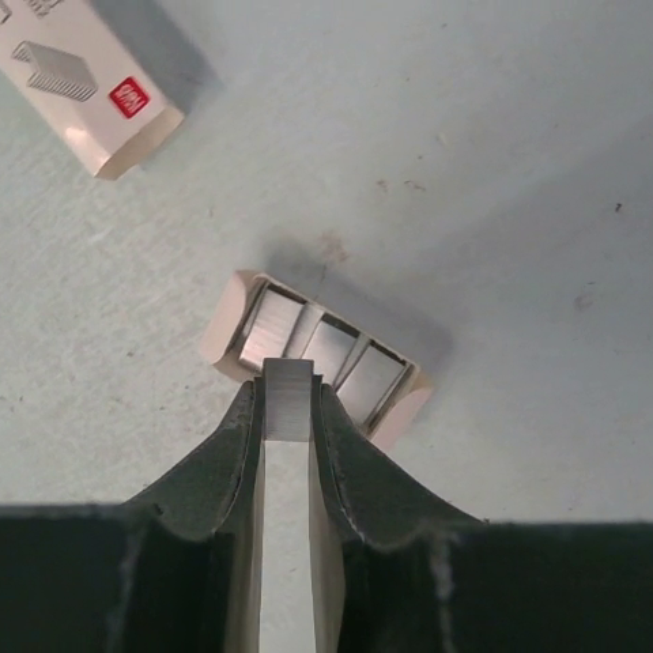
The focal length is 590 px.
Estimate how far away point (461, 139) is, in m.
0.154
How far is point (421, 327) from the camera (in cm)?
17.4
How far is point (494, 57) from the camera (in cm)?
14.6
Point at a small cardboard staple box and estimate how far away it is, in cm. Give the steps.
Location: (55, 48)
Edges: (33, 105), (114, 34)
Apparent span = sqrt((114 - 33)^2 + (105 - 34)^2) = 108 px
True span ≈ 2.9 cm
Depth = focal length * true span / apparent span = 590 * 2.9 / 108 = 15.8 cm
